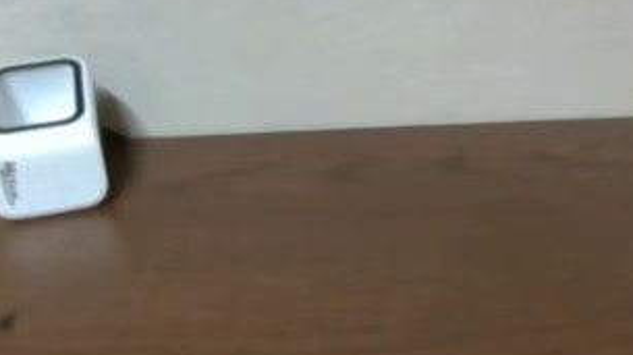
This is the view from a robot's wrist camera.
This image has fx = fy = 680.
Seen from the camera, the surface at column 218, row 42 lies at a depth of 23.5 in.
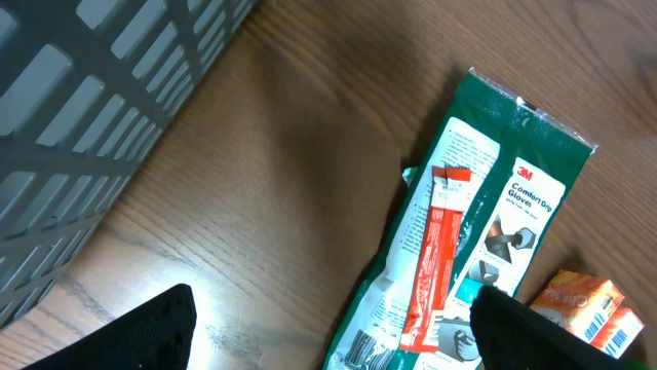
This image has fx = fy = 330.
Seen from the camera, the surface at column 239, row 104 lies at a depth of 10.8 in.
